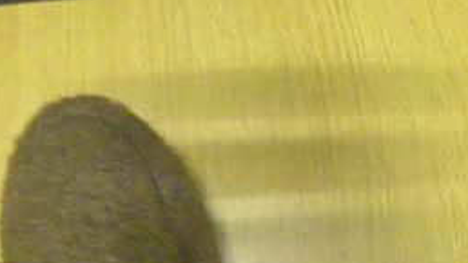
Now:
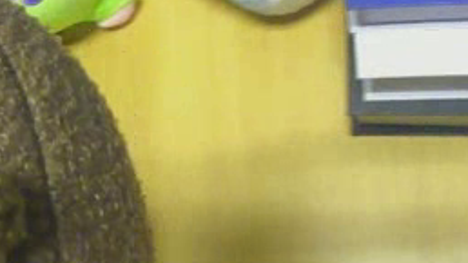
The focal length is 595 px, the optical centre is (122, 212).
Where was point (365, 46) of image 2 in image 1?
out of view
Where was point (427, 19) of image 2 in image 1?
out of view
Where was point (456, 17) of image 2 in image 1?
out of view
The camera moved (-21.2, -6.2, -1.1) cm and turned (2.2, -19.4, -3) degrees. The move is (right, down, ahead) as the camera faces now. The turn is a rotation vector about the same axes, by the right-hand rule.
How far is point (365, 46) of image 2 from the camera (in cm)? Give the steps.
In image 1: out of view, so can't triangulate
Depth ≈ 31.3 cm
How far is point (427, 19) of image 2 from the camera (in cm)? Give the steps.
In image 1: out of view, so can't triangulate
Depth ≈ 28.9 cm
